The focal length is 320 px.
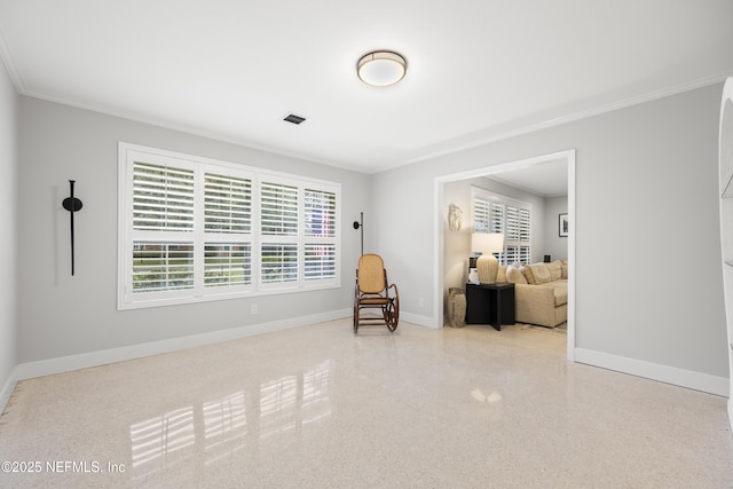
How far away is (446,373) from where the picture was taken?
288 centimetres

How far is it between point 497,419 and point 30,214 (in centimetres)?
404

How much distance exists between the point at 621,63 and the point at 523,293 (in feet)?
10.5

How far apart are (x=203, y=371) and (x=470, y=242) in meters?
4.19

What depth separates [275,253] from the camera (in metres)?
4.41

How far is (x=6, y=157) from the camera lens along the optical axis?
2361 mm

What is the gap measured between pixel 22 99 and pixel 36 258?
1359 mm

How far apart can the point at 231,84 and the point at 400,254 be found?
10.7ft

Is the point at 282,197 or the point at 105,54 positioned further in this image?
the point at 282,197

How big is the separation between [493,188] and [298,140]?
383cm

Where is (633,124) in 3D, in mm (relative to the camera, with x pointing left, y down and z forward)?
(-2394, -1077, 2896)

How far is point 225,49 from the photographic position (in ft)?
7.25

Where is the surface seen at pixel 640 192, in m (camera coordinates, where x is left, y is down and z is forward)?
(-2.42, -0.46, 2.86)

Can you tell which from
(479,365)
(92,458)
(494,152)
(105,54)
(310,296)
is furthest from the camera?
(310,296)

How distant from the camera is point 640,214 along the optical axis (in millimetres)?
2855

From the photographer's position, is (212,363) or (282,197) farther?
(282,197)

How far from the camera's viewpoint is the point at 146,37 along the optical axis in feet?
6.81

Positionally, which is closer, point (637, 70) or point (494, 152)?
point (637, 70)

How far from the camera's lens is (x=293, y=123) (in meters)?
3.47

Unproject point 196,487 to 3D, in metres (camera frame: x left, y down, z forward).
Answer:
(0.80, 1.14, 1.52)

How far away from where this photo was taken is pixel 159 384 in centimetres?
264

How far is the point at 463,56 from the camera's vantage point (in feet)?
7.43

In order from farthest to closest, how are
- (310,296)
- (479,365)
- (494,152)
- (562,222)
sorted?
(562,222), (310,296), (494,152), (479,365)
